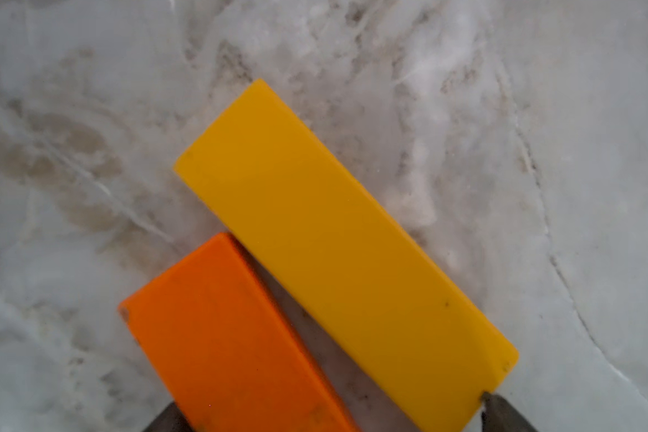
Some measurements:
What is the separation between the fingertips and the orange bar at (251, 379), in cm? The gap is 2.8 cm.
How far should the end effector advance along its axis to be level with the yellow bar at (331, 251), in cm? Roughly 0.9 cm.
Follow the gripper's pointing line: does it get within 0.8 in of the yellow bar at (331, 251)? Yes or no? No
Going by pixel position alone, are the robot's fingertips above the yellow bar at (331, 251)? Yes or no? No.
